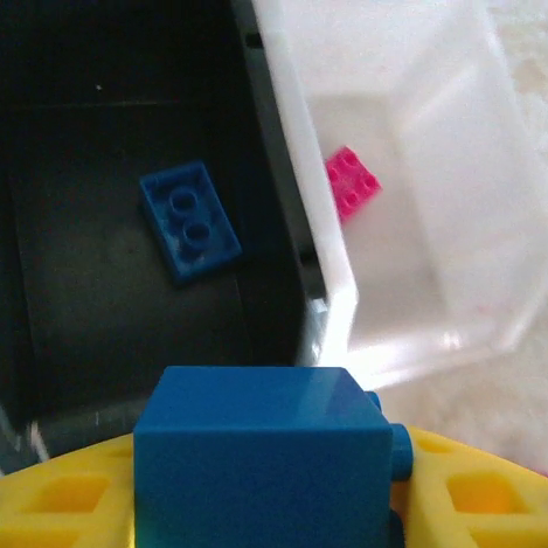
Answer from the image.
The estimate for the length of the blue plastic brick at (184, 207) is 50 millimeters.
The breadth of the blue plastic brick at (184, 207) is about 32 millimeters.
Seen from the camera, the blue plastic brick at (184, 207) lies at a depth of 216 millimeters.
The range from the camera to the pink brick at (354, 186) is 243 millimeters.
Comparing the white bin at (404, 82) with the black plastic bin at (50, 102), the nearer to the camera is the black plastic bin.
